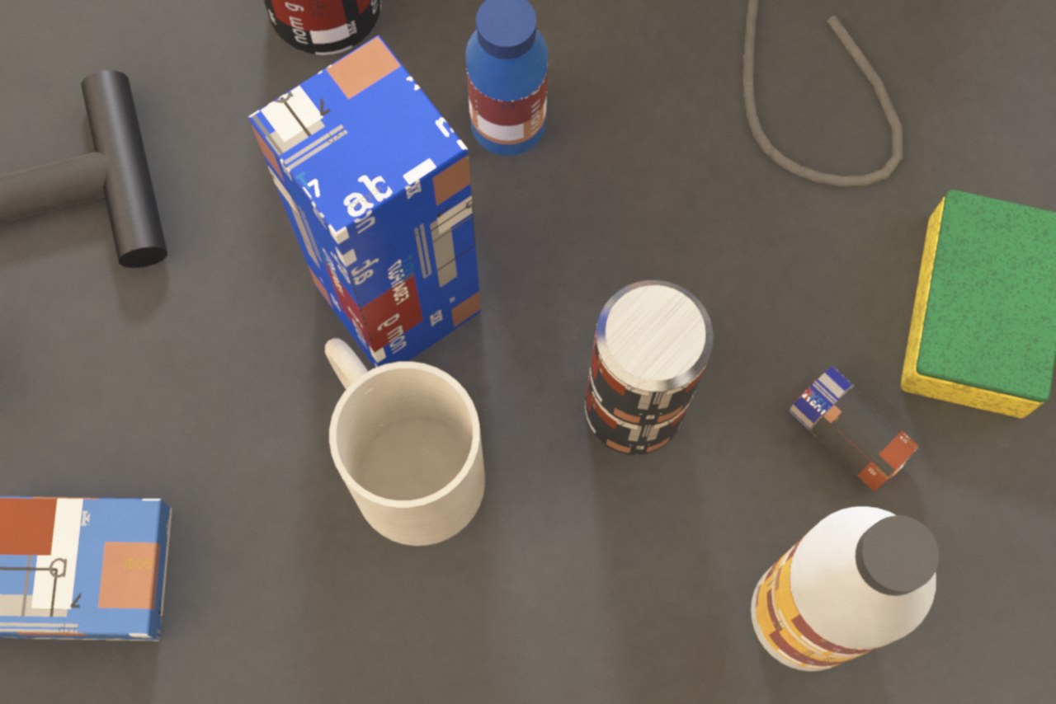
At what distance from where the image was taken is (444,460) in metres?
0.766

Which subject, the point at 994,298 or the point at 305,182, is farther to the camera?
the point at 994,298

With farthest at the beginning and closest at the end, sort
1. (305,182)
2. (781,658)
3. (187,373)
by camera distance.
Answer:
(187,373) → (781,658) → (305,182)

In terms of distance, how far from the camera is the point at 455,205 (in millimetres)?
639

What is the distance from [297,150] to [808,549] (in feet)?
0.897

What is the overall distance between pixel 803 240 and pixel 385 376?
0.868ft

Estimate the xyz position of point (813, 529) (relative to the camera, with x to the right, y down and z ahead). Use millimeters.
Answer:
(124, 77, 626)

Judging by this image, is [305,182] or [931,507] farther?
[931,507]

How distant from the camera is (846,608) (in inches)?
23.57

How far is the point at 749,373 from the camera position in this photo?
78.5cm

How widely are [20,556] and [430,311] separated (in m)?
0.240

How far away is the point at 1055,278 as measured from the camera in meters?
0.761

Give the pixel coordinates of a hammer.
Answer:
(99, 176)

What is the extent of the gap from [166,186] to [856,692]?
464 mm

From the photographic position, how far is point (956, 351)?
0.749 metres

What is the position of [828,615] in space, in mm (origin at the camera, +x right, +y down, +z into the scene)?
(127, 111, 608)

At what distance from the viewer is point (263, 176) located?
818mm

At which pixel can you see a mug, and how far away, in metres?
(407, 448), 0.768 metres

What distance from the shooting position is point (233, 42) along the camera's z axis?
0.843 meters
